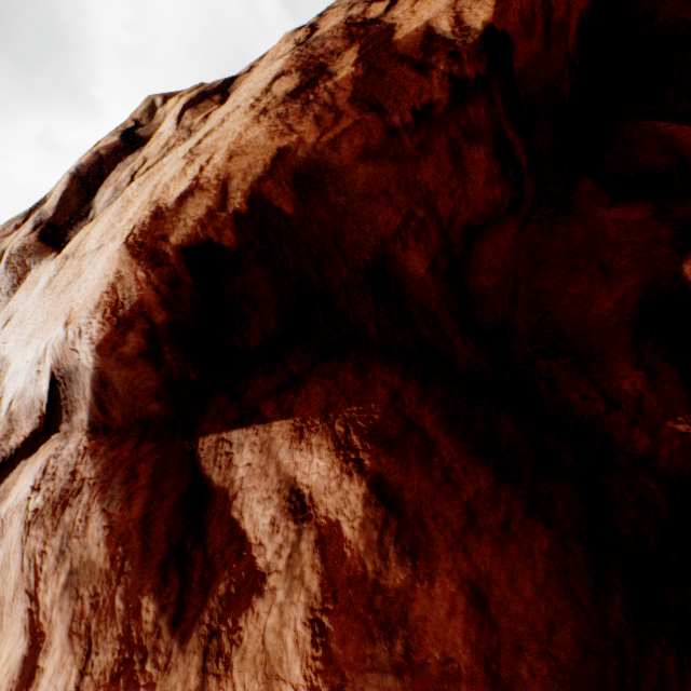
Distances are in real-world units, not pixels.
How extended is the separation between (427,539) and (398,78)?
161 inches

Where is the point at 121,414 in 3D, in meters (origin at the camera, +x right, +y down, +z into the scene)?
(-2.07, 0.63, 3.19)

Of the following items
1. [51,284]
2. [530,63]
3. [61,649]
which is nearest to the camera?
[61,649]

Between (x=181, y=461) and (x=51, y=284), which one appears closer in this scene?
(x=181, y=461)

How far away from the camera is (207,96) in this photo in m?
6.66

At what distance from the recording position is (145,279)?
127 inches

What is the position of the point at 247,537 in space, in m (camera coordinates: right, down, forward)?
(-0.68, 1.34, 2.42)

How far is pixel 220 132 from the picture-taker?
12.5ft

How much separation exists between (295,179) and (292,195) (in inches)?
5.8

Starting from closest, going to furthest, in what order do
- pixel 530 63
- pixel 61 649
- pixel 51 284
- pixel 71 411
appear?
pixel 61 649 < pixel 71 411 < pixel 530 63 < pixel 51 284

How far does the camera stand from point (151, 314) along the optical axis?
10.6 ft

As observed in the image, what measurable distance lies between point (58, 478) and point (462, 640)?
3.33m

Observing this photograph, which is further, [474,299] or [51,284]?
[51,284]

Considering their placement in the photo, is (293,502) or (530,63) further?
(530,63)

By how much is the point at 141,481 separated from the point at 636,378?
4.01 metres

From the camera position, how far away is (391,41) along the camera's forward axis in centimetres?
371

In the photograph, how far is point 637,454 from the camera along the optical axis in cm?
251

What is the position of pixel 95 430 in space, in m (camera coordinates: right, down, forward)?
(-2.33, 0.79, 3.23)

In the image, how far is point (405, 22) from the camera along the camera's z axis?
396 centimetres

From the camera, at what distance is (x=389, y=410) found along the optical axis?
2740 mm

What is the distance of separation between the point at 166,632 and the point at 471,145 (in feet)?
15.4

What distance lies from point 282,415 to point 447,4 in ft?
15.4

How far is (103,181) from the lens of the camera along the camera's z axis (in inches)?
297
